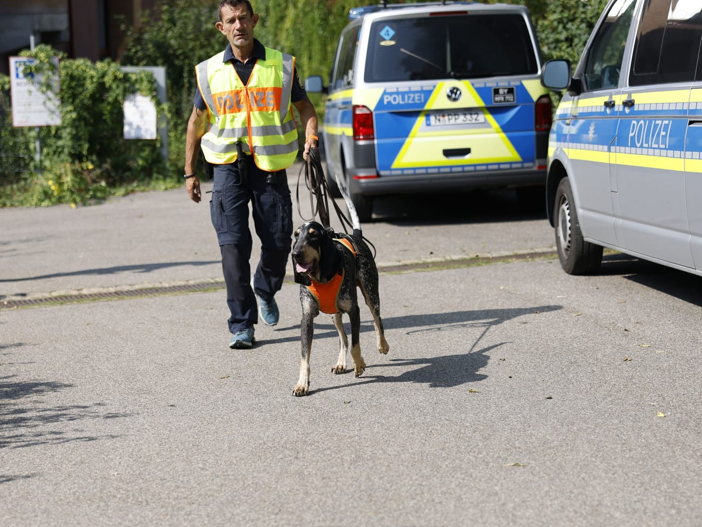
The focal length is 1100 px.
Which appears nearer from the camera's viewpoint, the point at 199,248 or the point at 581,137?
the point at 581,137

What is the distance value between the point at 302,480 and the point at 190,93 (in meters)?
15.0

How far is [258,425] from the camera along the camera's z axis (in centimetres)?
502

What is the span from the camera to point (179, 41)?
762 inches

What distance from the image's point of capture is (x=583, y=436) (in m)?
4.66

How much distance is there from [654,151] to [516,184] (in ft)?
16.0

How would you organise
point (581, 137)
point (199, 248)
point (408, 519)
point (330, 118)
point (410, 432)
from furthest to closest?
1. point (330, 118)
2. point (199, 248)
3. point (581, 137)
4. point (410, 432)
5. point (408, 519)

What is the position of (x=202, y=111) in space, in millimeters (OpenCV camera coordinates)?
(-911, -932, 6738)

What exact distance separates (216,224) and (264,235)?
30cm

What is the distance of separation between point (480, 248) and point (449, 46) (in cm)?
247

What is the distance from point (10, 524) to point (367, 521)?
1.27 m

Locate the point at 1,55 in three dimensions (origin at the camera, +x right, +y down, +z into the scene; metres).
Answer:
(-7.21, -4.29, 22.66)

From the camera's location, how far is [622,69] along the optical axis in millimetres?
7405

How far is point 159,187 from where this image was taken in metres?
16.7

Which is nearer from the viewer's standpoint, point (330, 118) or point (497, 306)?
point (497, 306)

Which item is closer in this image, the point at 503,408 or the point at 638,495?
the point at 638,495

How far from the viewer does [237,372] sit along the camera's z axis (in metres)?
6.07

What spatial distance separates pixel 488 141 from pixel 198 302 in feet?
14.5

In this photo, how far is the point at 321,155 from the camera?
17.2m

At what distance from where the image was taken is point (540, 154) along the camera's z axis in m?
11.6

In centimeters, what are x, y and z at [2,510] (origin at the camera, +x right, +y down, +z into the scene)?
(-129, 91, 404)

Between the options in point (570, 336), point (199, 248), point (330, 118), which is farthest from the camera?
point (330, 118)

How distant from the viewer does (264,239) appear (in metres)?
6.88
